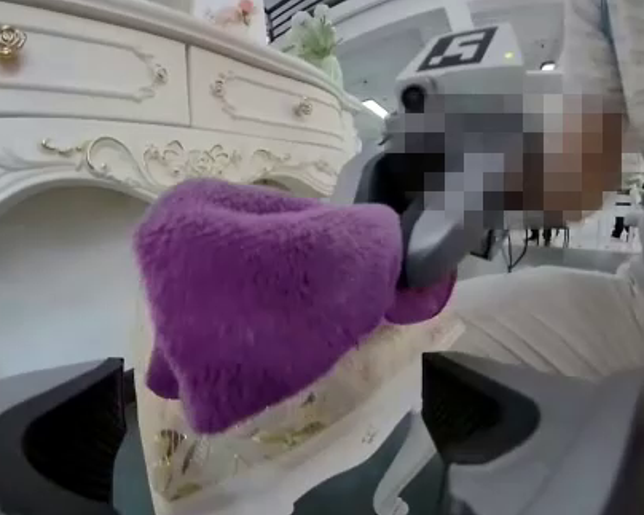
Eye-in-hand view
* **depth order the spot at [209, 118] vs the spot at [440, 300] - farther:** the spot at [209, 118]
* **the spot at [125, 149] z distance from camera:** 173 mm
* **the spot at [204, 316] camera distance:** 61 mm
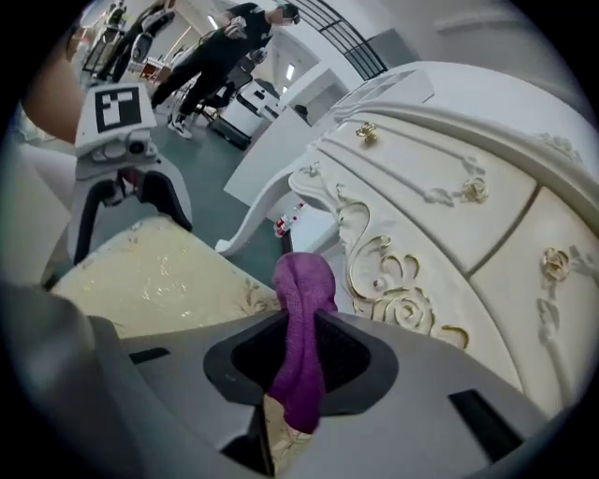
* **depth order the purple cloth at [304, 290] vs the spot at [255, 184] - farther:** the spot at [255, 184]
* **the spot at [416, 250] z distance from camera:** 90 mm
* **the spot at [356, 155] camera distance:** 185 mm
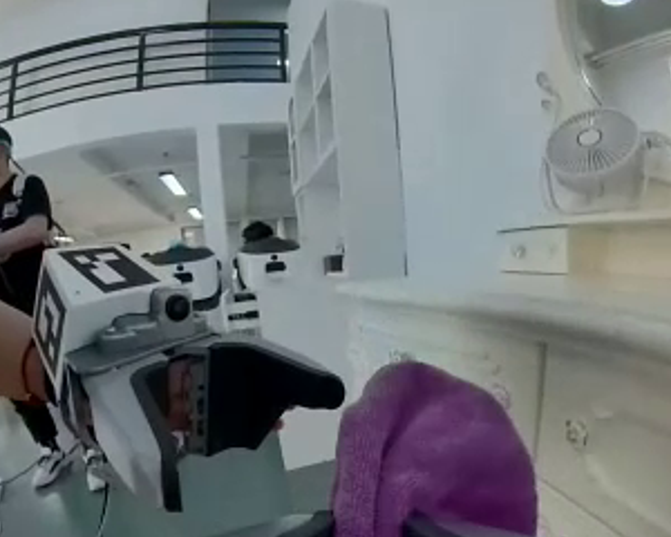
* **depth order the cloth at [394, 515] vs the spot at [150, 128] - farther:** the spot at [150, 128]
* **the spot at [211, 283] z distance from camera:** 2563 mm
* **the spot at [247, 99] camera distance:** 3462 mm
